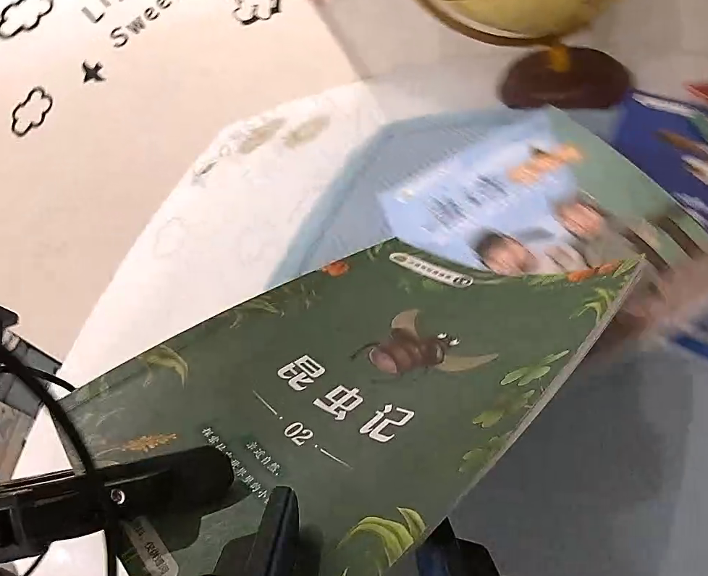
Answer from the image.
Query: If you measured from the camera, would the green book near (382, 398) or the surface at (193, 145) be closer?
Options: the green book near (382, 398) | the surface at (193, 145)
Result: the green book near (382, 398)
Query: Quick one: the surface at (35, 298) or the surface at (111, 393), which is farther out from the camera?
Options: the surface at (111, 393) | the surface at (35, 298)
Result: the surface at (35, 298)
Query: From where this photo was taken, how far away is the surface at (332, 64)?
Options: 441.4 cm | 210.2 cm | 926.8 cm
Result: 210.2 cm
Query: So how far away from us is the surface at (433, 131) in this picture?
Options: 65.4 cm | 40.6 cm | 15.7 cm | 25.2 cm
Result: 40.6 cm
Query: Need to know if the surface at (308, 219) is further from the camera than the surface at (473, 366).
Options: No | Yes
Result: Yes
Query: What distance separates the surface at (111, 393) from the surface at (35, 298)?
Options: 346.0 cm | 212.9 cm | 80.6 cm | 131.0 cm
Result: 131.0 cm
